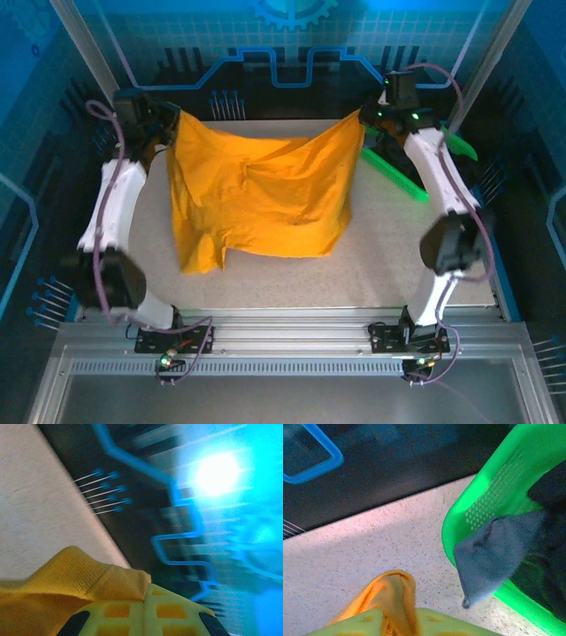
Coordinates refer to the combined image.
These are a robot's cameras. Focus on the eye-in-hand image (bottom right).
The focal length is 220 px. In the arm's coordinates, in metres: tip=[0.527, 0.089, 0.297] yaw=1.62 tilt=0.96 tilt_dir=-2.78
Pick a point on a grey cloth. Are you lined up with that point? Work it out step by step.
Grey cloth: at (496, 551)
Going straight down, the gripper lands at: (399, 618)
Offset right in the picture ≈ 0.048 m
Offset up in the picture ≈ 0.091 m
Picture right, in the arm's axes = (cos(yaw), sin(yaw)) = (cos(1.62), sin(1.62)) = (-0.049, 0.999)
Picture up, in the arm's axes = (-sin(yaw), cos(yaw)) = (-0.999, -0.049)
Move = offset right * picture right + offset up * picture up = 0.048 * (-0.049, 0.999) + 0.091 * (-0.999, -0.049) = (-0.093, 0.043) m
Target = tip + move = (0.527, 0.089) + (-0.093, 0.043) = (0.434, 0.132) m
Distance to move = sqrt((-0.093)^2 + 0.043^2) = 0.102 m
Lined up (within 0.02 m)? 0.102 >= 0.02, so no
